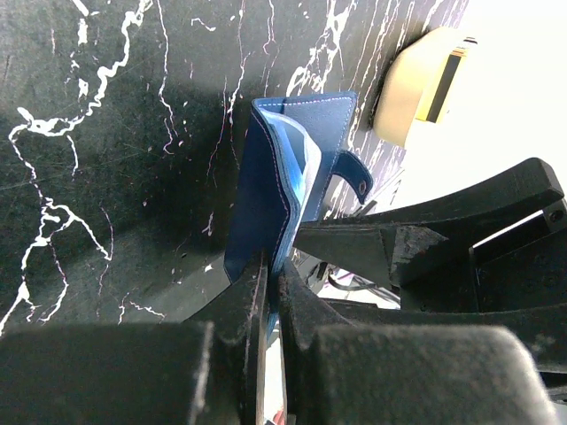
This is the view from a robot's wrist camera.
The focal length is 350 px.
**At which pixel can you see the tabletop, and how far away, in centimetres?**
(106,133), 11.5 centimeters

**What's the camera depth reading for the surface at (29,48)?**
8.6 centimeters

